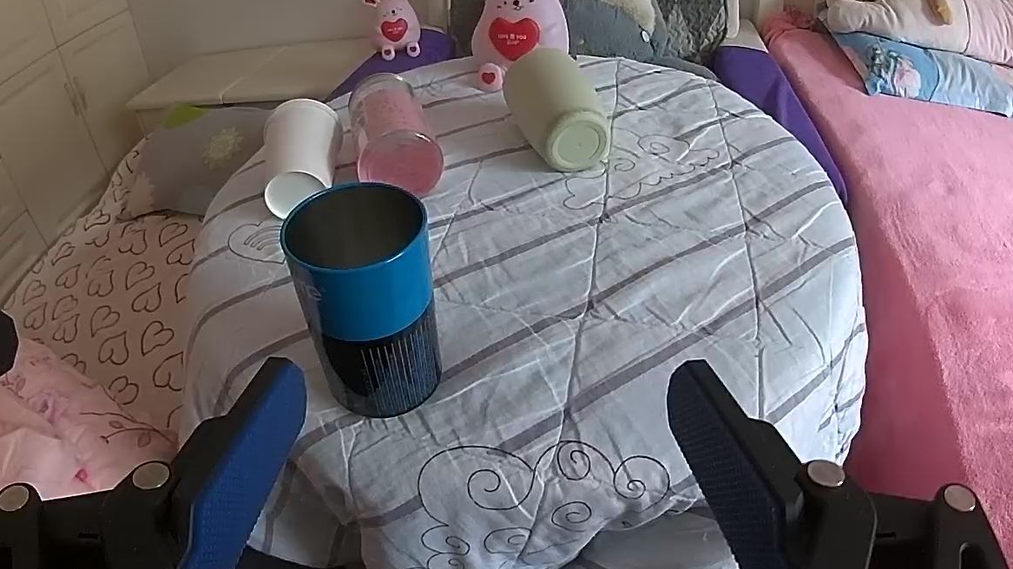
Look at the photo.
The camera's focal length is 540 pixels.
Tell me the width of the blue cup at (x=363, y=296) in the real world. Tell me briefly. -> 6.1 centimeters
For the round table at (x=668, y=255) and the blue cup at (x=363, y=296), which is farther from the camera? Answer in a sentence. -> The round table is further away.
